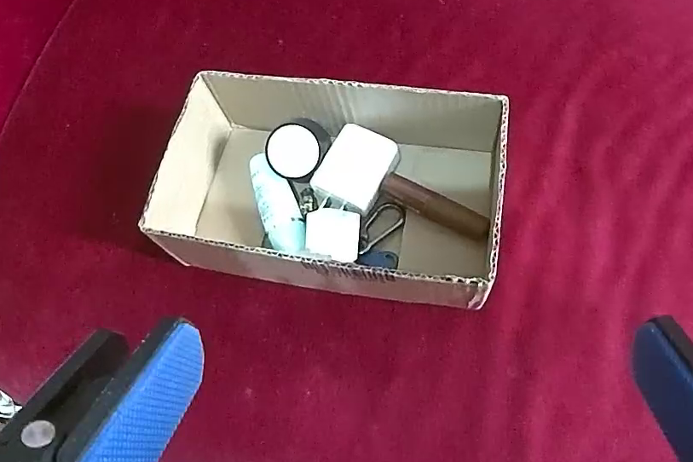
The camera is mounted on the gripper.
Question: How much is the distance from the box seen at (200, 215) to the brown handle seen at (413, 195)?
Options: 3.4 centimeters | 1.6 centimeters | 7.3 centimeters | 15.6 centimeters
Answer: 15.6 centimeters

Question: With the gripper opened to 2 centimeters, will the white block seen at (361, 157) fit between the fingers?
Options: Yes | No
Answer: No

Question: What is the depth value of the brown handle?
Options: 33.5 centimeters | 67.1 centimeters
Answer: 33.5 centimeters

